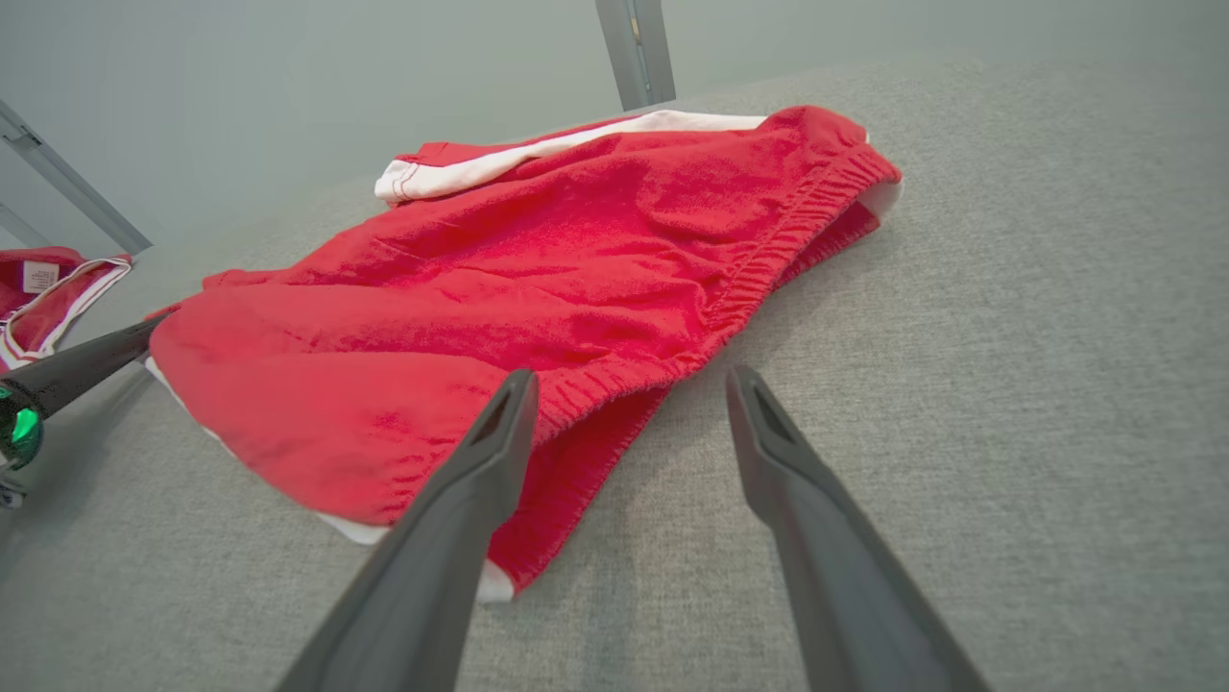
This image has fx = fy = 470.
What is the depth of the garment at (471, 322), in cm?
21.0
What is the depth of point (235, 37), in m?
0.61
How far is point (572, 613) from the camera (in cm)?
12.8
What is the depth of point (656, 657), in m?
0.12
